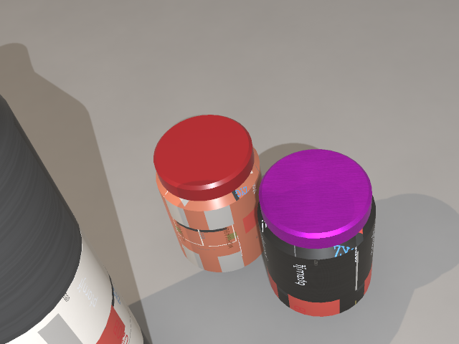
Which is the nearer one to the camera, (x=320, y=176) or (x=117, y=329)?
(x=117, y=329)

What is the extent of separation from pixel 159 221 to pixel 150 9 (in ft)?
0.962

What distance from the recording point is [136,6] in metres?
0.676

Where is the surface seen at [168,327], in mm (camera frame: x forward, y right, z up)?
(418, -43, -109)

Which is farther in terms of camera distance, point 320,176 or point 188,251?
point 188,251

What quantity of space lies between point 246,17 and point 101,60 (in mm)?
159

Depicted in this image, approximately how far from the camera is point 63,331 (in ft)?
0.898

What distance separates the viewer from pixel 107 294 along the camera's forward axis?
309 millimetres

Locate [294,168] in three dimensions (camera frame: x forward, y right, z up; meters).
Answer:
(0.364, 0.040, 0.002)

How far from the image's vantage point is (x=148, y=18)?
657 millimetres

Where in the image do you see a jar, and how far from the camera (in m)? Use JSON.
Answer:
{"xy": [318, 231], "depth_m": 0.333}

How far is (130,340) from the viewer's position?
0.340m

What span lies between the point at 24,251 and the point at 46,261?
16 mm

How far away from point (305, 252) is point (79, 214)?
0.225 metres

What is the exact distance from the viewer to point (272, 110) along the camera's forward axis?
540 millimetres

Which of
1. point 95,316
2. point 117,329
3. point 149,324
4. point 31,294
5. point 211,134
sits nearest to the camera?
point 31,294

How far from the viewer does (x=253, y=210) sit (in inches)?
15.64

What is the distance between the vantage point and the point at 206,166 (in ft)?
1.219
